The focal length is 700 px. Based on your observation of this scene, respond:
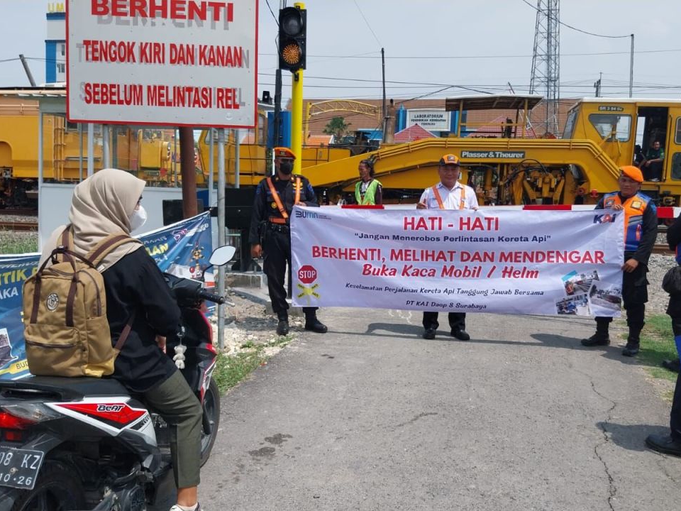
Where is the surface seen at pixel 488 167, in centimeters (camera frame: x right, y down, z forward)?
(352, -209, 1665)

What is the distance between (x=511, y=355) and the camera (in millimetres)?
6876

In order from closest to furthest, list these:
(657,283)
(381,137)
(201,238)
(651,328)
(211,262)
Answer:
(211,262) < (201,238) < (651,328) < (657,283) < (381,137)

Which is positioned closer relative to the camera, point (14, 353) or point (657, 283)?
point (14, 353)

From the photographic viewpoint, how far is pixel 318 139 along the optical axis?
2135 cm

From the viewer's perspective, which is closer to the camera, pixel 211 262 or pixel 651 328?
pixel 211 262

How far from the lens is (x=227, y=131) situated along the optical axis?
14.2 m

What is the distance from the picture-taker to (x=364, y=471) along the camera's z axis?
4225 millimetres

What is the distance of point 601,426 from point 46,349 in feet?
12.7

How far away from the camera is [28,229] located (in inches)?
657

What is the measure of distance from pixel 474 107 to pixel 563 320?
9.59m

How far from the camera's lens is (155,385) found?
3.20 m

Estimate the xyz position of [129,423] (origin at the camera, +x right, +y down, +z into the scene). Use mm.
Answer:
(-902, 718, 3010)

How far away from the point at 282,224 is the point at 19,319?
342cm

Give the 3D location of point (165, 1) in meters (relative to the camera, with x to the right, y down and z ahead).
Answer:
(-1.53, -2.23, 6.17)

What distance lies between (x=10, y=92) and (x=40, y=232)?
10205 millimetres

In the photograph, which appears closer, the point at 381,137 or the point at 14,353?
the point at 14,353

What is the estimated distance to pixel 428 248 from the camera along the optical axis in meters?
7.52

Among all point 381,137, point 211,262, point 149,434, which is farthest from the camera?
point 381,137

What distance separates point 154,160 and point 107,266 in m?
10.8

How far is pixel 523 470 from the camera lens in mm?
4261

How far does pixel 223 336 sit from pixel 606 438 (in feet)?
12.0

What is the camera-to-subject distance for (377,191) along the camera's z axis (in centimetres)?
1103
